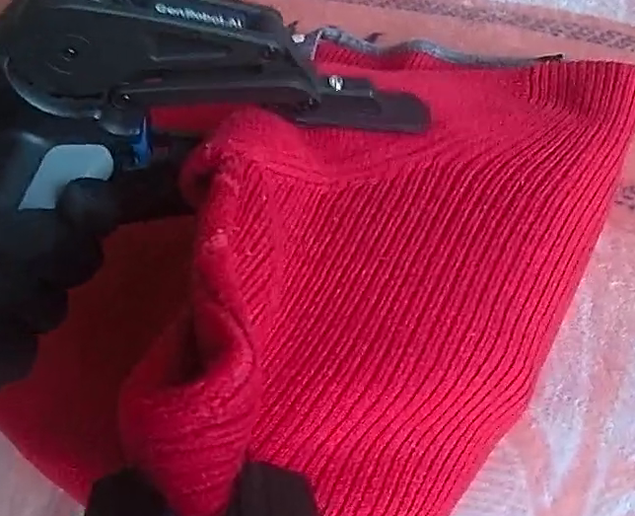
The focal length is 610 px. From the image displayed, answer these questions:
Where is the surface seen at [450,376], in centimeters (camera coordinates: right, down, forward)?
(3.7, 3.2, 16.2)

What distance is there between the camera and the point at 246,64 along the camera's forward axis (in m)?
0.190

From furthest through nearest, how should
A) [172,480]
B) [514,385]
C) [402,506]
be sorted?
[514,385], [402,506], [172,480]

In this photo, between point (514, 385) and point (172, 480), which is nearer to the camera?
point (172, 480)

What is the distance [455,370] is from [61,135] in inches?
5.76

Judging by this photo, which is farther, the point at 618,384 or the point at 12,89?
the point at 618,384

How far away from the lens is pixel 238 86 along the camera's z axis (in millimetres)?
195

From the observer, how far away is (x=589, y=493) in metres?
0.182

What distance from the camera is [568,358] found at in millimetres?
213

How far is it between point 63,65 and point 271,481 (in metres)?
0.147

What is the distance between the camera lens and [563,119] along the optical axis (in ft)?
0.763

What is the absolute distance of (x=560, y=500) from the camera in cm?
18.4

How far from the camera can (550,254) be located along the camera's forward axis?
18.8 cm

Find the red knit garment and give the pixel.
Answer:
(391,264)

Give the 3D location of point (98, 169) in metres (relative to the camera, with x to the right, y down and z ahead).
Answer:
(-0.074, -0.031, 0.195)

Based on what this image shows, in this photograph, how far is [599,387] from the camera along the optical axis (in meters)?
0.203

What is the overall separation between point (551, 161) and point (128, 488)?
0.593 feet

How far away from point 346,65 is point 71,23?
0.667 feet
